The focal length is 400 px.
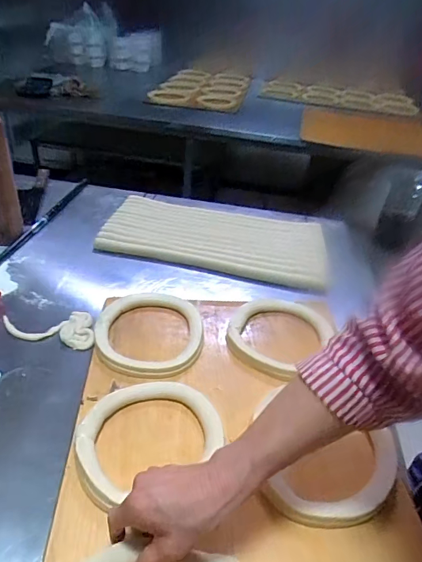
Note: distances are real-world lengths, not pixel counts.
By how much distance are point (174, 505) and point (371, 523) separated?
233 millimetres

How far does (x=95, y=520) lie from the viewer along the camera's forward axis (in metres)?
0.42

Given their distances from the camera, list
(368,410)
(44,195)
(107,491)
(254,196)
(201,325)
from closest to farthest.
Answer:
(368,410)
(107,491)
(201,325)
(44,195)
(254,196)

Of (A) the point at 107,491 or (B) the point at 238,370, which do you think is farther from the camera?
(B) the point at 238,370

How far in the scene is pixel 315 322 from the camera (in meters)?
0.71

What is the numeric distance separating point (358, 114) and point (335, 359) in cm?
219.4

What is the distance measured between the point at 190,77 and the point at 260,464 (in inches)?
95.42

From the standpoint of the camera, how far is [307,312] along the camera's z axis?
2.384 feet

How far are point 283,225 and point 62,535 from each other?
805mm

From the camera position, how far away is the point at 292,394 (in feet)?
1.24

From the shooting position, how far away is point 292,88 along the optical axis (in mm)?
2513

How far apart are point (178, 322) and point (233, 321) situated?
9.4 centimetres

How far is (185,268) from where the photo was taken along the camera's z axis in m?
0.82

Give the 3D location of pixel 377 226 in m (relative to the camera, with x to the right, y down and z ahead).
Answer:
(1.086, -0.352, 2.710)

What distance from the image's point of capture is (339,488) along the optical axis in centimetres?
47.4

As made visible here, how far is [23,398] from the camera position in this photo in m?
0.54

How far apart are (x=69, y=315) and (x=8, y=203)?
36.7cm

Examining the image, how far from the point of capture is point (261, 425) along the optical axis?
14.80 inches

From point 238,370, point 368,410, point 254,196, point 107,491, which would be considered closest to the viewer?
point 368,410

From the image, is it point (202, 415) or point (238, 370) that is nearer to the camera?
point (202, 415)

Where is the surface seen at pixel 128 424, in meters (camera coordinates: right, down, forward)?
(-0.106, 0.184, 0.506)

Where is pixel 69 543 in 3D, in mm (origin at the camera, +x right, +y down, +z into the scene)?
(-146, 271, 399)

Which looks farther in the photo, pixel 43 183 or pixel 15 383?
pixel 43 183
